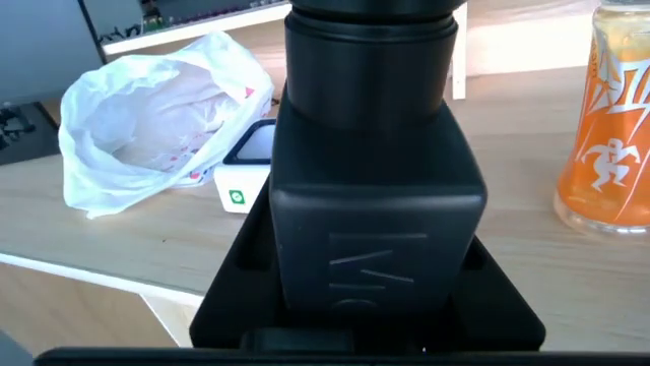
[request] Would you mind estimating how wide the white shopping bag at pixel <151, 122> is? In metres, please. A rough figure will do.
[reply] 0.32m
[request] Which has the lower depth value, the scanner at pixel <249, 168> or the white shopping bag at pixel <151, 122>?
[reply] The scanner
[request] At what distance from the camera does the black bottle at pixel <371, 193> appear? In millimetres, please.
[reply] 55mm
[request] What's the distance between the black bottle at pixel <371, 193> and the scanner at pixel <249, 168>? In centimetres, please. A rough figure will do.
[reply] 30cm
